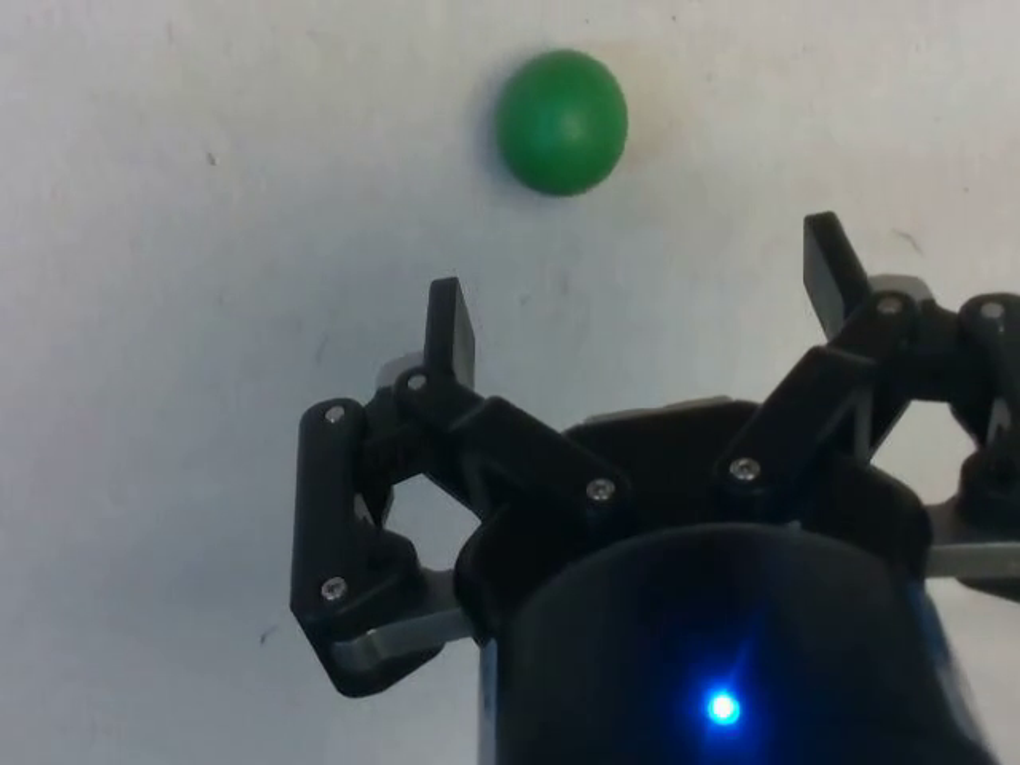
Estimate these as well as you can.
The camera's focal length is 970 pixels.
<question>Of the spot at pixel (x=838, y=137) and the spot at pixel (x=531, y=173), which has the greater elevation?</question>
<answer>the spot at pixel (x=531, y=173)</answer>
